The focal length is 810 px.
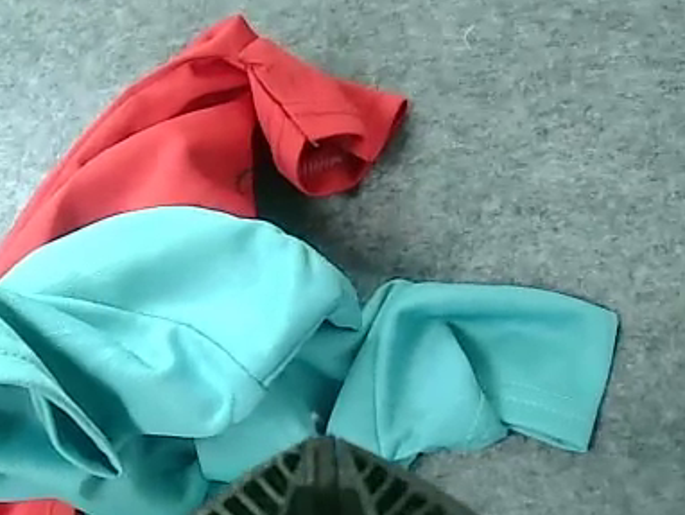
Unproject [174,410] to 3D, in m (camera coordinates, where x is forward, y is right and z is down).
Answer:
(0.243, -0.050, 0.046)

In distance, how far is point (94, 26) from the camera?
45.2 cm

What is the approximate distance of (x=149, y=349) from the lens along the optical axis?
0.25 m

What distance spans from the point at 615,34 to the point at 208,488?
0.26 meters

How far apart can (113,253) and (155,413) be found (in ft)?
0.18

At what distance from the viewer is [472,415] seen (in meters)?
0.28

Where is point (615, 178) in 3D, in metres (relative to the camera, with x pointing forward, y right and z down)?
(0.331, 0.112, -0.032)

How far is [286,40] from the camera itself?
412 millimetres

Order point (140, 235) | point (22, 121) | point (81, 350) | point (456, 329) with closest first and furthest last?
1. point (81, 350)
2. point (140, 235)
3. point (456, 329)
4. point (22, 121)

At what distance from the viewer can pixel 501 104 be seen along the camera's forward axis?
36.2 centimetres

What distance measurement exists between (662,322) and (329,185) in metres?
0.14

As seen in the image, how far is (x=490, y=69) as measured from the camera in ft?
1.22

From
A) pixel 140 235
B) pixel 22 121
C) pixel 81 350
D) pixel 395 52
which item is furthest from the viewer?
pixel 22 121

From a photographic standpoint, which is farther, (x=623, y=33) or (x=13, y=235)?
(x=623, y=33)

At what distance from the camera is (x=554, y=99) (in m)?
0.36

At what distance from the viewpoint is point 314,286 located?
0.26 m

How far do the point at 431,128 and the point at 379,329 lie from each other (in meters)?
0.12

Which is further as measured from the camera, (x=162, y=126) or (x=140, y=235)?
(x=162, y=126)

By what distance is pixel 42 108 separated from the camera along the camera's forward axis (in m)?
0.43

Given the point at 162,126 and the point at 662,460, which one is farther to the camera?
the point at 162,126

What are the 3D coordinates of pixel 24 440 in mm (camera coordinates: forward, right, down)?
(264, -103, 59)

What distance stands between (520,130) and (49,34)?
0.869ft

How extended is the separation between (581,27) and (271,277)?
20.2cm
